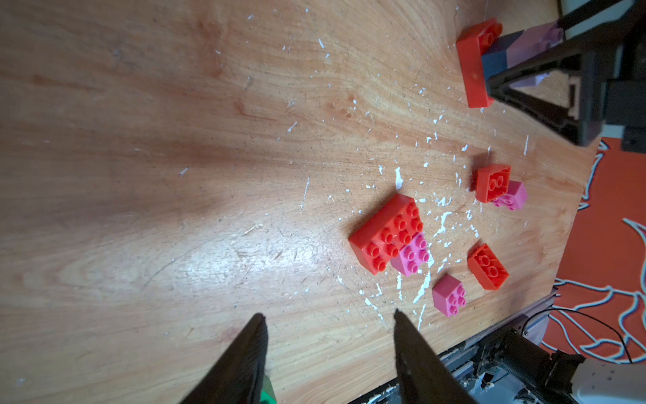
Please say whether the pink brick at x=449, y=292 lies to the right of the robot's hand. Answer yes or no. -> Yes
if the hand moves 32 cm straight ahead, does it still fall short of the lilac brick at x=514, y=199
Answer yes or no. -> No
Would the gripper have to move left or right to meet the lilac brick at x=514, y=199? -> The answer is right.
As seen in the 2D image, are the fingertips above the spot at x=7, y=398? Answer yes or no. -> Yes.
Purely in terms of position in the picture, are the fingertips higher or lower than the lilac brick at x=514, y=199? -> In the picture, the fingertips appear lower than the lilac brick at x=514, y=199.
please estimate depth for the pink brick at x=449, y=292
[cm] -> It's 26.5 cm away.
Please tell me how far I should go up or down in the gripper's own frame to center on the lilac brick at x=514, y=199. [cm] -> It's 3.8 cm down.
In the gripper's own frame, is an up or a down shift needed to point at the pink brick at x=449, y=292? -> The gripper should go down.
